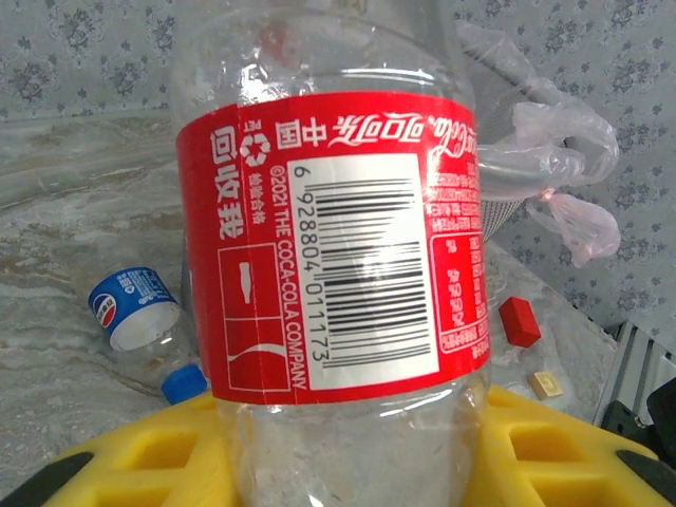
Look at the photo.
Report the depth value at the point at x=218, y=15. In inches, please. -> Approximately 2.7 in
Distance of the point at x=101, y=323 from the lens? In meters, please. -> Approximately 0.324 m
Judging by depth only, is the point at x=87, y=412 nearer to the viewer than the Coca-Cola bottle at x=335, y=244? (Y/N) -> N
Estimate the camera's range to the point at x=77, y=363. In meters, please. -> Approximately 0.329 m
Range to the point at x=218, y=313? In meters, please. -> Approximately 0.064 m
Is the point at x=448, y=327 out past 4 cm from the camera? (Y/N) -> Y
